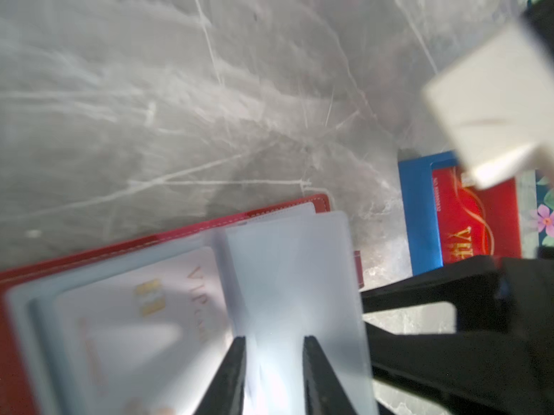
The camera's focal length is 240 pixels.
(1) Coming at the red card at (476, 221) from the side nearest the gripper: is that from the left or right in the image?
Solution: left
(2) Which sits closer to the frame's left border: the pale card at (141, 331) or the red card at (476, 221)?
Solution: the pale card
(3) If the image were rotated a full 360 degrees, which side would the blue tray at (417, 213) be on, right or left?
Solution: right
(4) Is it false that the blue tray at (417, 213) sits right of the photo's centre?
Solution: no
